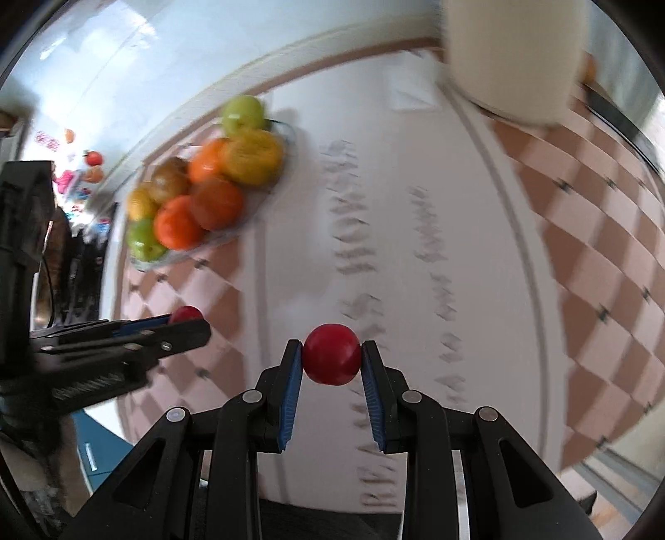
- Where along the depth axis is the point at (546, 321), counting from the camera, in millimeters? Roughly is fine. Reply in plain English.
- The camera is 142 mm from the point at (546, 321).
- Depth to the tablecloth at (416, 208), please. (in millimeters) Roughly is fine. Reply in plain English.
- Somewhere near 196 mm.
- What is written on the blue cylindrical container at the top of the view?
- The cylindrical container is cream or off-white, not blue, and no writing is visible on it.
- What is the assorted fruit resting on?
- The assorted fruit is on a clear plate.
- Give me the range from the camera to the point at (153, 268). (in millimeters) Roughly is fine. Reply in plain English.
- It's about 273 mm away.
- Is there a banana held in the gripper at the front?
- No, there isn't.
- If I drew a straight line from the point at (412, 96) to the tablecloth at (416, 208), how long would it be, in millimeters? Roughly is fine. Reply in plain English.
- 136 mm
